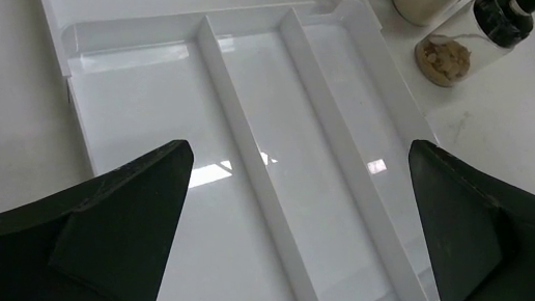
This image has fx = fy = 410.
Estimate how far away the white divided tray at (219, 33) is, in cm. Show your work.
Actual size ≈ 26.3 cm
Edges: (91, 161), (396, 71)
Size in the image = √((396 − 91)² + (161 − 71)²) = 318 px
Depth = focal length × actual size ÷ size in the image = 410 × 26.3 ÷ 318 = 33.9 cm
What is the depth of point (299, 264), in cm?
27.0
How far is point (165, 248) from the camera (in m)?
0.125
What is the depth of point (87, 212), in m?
0.083
